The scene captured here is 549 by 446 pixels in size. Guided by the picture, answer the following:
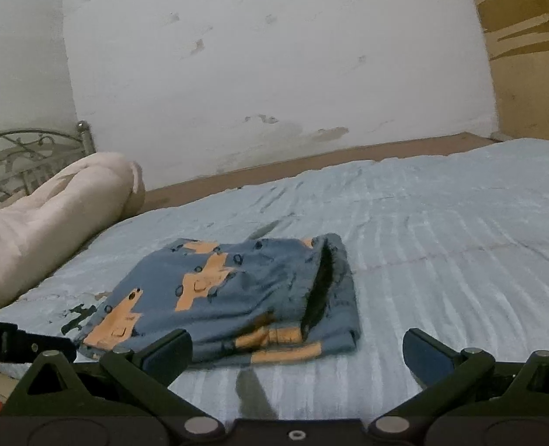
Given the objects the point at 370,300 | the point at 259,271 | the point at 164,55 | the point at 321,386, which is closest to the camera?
the point at 321,386

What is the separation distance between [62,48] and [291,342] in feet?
7.84

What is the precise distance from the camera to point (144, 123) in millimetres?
1705

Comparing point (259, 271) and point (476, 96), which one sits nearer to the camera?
point (259, 271)

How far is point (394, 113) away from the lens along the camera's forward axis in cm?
136.2

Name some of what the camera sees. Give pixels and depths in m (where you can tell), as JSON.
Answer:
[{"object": "cream rolled duvet", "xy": [32, 232], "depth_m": 0.578}, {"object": "pale blue ribbed quilt", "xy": [468, 258], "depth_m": 0.234}, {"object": "wrought-metal headboard", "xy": [1, 158]}, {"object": "white plastered wall", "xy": [271, 62], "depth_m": 1.426}]

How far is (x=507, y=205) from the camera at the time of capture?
32.9 centimetres

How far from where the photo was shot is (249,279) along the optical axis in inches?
9.71

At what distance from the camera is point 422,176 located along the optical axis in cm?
50.9

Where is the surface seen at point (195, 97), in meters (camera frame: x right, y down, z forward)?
(-0.414, -0.658, 1.583)

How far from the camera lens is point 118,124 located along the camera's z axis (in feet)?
5.75

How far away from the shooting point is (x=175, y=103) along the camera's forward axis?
5.311ft

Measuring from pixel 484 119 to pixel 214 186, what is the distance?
1.26 meters

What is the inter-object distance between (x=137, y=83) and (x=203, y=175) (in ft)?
2.24

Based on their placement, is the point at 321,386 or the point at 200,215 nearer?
the point at 321,386

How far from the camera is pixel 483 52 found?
1125mm

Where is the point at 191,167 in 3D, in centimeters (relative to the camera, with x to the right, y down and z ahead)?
(-45.3, -30.4, 173.0)

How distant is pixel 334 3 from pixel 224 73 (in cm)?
63.6
